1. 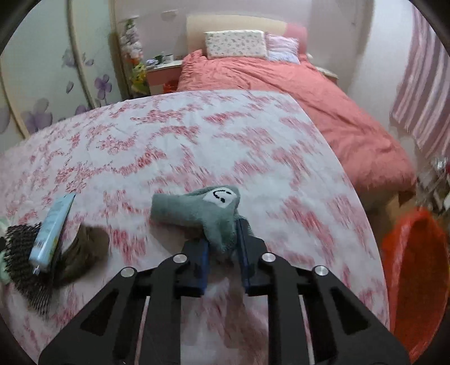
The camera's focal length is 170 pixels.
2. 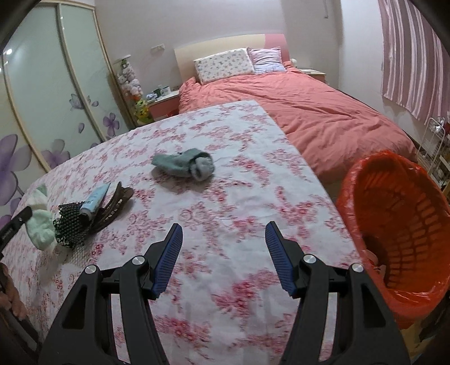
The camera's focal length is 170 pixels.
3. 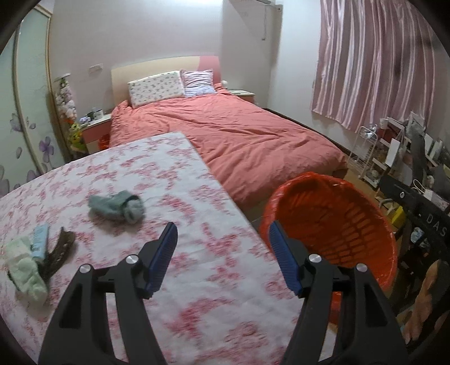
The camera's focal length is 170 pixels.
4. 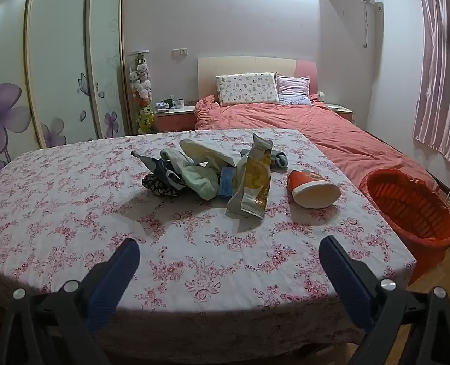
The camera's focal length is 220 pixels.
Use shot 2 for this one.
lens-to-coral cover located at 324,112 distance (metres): 0.86
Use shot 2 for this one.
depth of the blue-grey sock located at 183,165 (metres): 0.22
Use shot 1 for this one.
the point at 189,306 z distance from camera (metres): 0.09
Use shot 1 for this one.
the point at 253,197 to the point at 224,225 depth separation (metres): 0.05
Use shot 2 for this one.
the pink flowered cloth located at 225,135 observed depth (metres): 0.30
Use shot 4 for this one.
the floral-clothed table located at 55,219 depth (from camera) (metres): 0.31
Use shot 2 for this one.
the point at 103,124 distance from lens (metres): 1.41
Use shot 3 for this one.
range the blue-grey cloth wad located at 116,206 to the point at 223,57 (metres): 2.61
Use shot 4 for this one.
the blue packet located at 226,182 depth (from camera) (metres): 0.36
